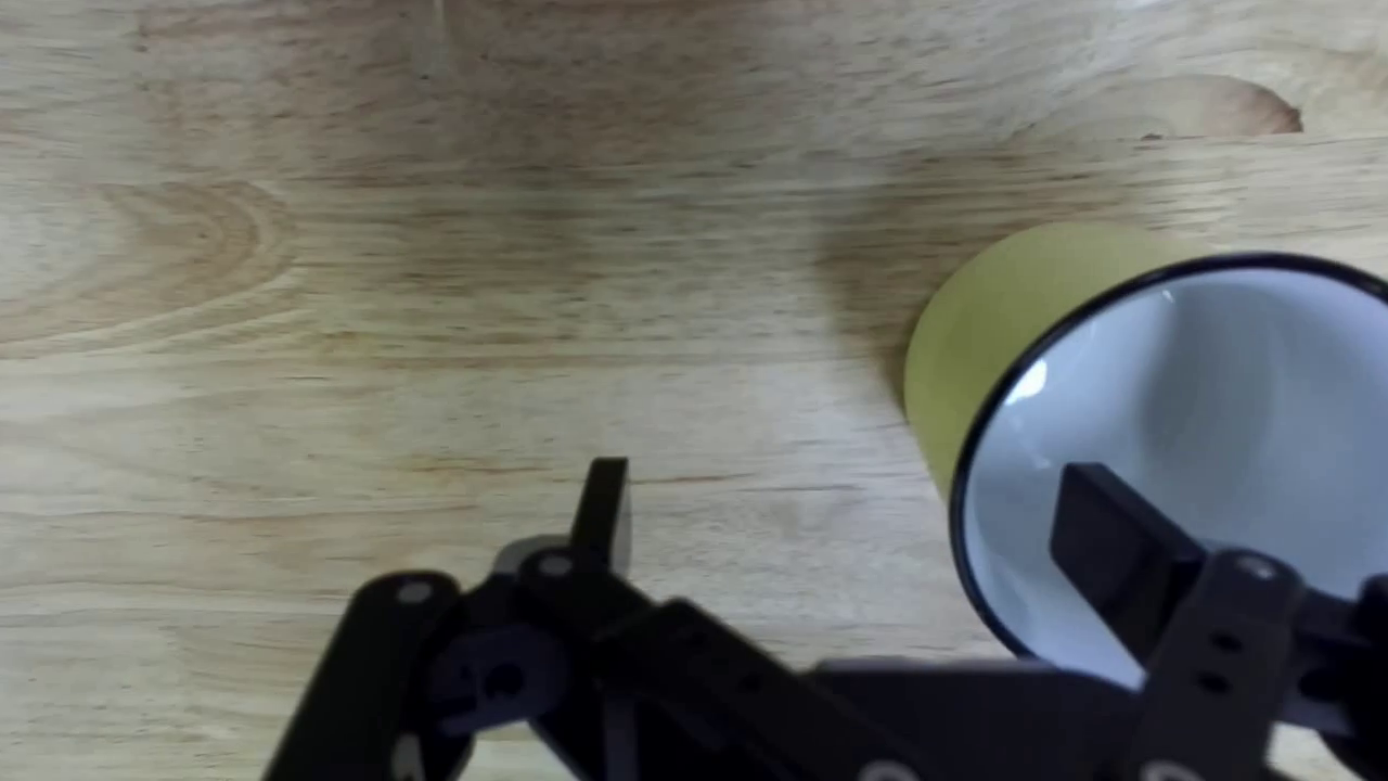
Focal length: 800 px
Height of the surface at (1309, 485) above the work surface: 5.9cm.
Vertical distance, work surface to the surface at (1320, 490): 6.2cm.
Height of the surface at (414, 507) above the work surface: 0.0cm.
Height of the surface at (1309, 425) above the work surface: 5.4cm.
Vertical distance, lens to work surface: 22.7cm.
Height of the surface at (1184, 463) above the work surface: 2.1cm.
